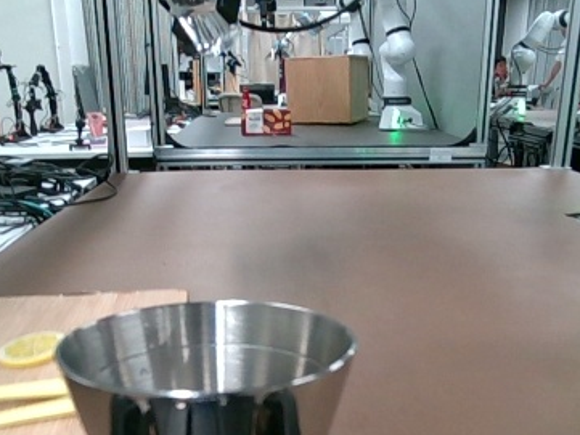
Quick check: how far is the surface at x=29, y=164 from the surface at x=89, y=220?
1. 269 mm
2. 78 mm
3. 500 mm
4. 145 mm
3
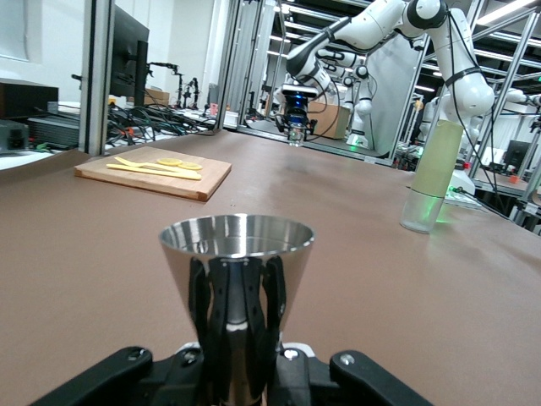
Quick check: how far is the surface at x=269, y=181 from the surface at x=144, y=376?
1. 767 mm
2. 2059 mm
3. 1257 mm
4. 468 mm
1
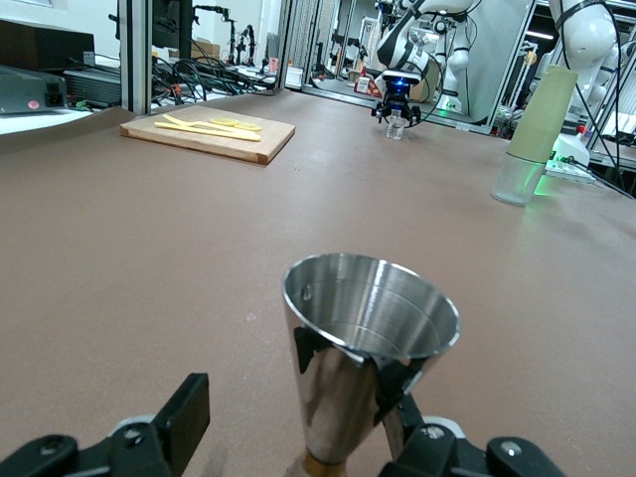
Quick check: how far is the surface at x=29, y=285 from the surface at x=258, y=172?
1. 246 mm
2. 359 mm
2
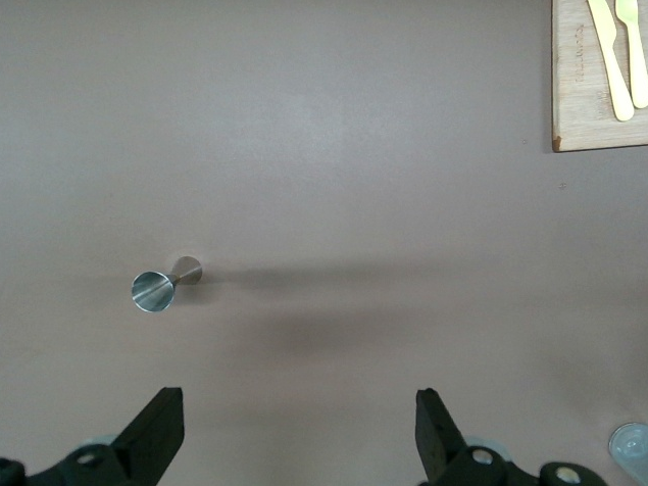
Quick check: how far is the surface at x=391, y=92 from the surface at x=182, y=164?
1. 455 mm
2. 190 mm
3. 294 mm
3
